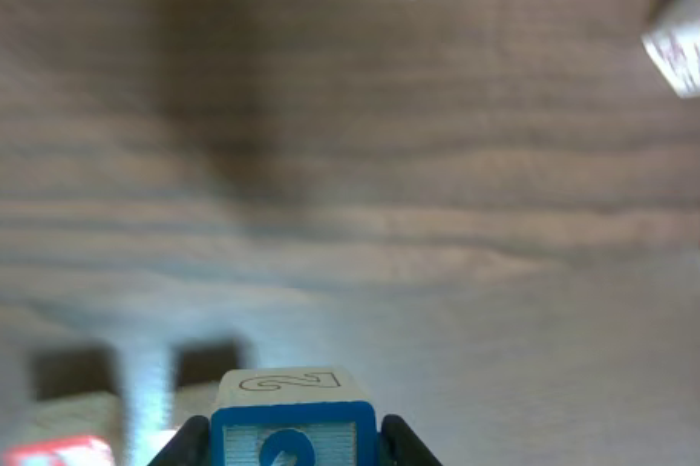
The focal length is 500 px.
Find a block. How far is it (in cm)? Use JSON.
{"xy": [293, 422], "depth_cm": 8.6}
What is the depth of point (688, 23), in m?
0.176
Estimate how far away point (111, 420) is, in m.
0.173
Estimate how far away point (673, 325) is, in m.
0.225
